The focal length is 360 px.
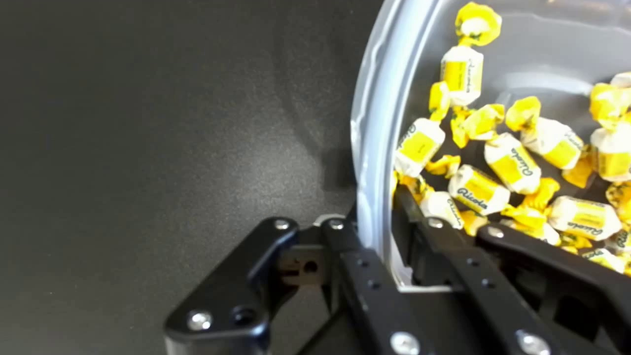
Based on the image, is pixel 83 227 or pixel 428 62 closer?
pixel 428 62

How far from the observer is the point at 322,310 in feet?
0.710

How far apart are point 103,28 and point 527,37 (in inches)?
8.53

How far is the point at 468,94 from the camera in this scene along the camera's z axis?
0.539 feet

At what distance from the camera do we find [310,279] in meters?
0.120

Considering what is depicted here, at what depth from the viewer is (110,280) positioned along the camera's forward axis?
236mm

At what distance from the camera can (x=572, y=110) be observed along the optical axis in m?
0.174

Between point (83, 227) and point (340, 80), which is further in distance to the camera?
point (83, 227)

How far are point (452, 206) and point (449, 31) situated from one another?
0.081 meters

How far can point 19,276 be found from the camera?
9.69 inches

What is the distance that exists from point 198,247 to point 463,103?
0.551 ft

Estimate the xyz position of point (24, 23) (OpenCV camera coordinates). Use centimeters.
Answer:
(-16.4, -8.7, 20.3)

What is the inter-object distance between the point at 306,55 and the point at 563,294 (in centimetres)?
14.7

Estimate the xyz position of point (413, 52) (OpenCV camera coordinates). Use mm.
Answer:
(35, -45, 130)

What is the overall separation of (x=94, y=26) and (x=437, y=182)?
20.1 cm

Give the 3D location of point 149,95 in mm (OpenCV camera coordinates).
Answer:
(-94, -46, 202)

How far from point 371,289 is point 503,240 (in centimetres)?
5.7

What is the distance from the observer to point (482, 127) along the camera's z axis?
169mm

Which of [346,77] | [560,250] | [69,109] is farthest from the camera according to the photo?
[69,109]

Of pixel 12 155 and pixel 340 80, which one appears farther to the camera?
pixel 12 155

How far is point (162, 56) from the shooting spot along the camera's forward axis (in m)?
0.196

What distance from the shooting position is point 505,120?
17.6 cm

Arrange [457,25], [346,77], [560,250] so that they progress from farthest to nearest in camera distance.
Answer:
[346,77], [457,25], [560,250]
